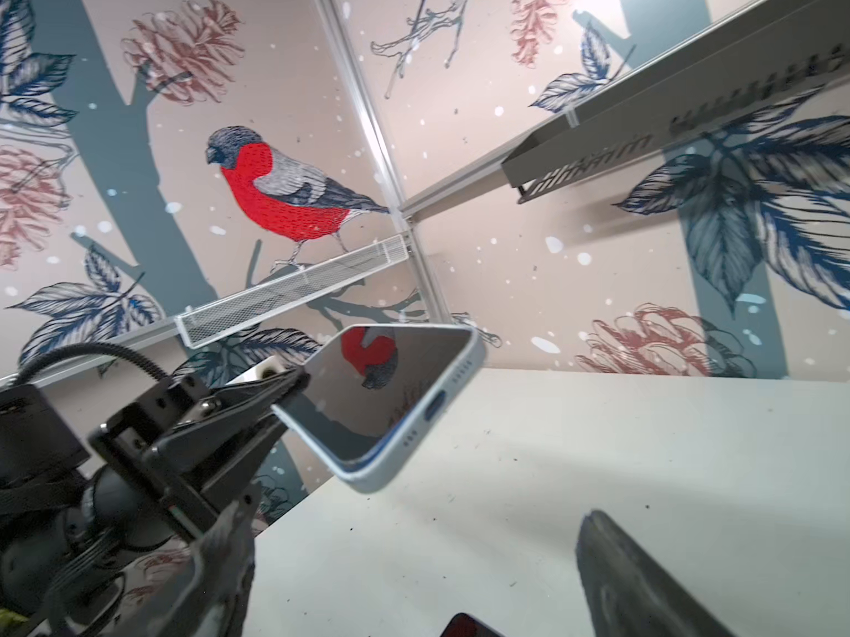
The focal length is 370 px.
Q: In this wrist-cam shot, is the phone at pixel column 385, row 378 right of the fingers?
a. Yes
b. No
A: b
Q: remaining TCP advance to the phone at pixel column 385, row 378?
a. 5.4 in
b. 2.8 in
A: b
